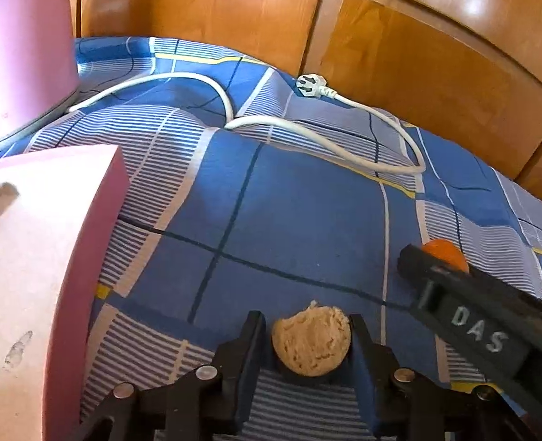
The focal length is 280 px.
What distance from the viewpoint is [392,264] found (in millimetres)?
158

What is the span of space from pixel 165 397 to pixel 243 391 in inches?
0.96

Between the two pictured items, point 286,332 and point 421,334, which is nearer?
point 286,332

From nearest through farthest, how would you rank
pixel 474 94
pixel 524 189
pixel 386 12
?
pixel 386 12
pixel 474 94
pixel 524 189

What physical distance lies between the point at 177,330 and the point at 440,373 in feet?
0.452

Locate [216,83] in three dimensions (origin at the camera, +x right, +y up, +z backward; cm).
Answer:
(-6.4, 15.3, -28.3)

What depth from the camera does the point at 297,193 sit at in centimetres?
17.8

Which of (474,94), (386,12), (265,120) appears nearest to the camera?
(265,120)

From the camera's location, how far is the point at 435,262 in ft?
0.401

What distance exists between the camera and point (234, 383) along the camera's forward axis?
71 mm

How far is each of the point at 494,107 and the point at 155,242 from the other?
1.412ft

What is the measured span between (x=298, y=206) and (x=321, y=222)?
0.056ft

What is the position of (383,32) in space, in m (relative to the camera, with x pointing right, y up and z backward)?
(0.126, 0.232, -0.262)

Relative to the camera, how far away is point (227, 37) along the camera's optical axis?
30.4 centimetres

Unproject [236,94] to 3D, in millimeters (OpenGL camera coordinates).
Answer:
(-39, 134, -276)

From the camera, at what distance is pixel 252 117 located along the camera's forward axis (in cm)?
19.0

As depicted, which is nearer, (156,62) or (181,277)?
(181,277)

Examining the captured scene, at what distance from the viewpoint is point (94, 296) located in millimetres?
113

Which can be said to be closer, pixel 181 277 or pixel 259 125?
pixel 181 277

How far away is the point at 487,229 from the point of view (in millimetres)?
204

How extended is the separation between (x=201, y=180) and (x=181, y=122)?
5.4 centimetres

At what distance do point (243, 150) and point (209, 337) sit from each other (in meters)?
0.121

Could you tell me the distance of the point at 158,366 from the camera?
0.099m
